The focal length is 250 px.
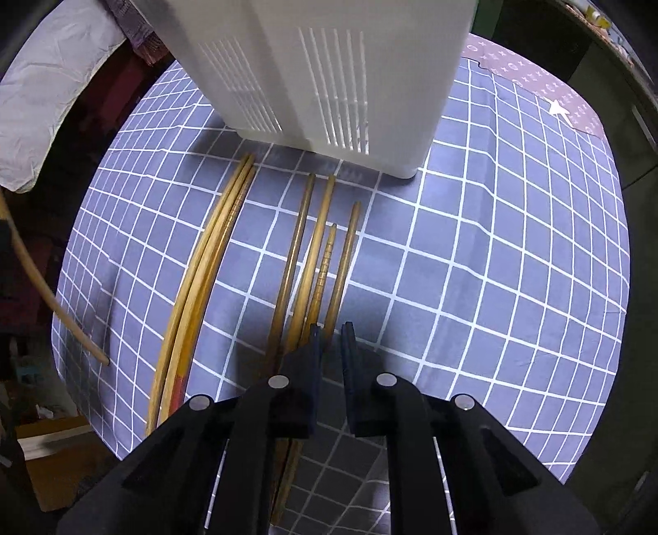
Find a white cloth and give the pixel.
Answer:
[49, 91]

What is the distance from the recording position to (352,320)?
134 millimetres

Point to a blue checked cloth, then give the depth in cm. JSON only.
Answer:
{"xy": [494, 268], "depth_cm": 12.6}

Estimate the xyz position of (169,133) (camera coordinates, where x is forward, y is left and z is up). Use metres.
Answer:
(0.184, 0.153, 0.133)

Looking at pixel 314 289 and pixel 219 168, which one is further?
pixel 219 168

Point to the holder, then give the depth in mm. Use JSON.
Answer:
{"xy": [329, 70], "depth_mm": 75}

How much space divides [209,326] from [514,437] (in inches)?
6.39

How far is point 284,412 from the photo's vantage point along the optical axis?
2.73 inches

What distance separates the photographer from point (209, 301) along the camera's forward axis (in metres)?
0.147

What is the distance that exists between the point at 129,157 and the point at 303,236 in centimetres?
23.0

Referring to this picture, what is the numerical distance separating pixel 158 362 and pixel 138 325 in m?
0.036

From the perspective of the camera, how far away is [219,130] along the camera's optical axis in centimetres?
17.2

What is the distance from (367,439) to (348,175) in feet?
0.517

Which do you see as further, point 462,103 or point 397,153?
point 462,103

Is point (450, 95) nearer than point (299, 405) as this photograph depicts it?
No

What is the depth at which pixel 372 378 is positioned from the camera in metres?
0.083

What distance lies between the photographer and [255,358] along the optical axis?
0.451 feet

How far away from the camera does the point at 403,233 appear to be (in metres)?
0.137

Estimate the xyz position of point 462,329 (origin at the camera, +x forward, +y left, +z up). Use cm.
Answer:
(12.4, -7.5, -3.2)

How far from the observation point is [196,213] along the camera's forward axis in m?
0.160
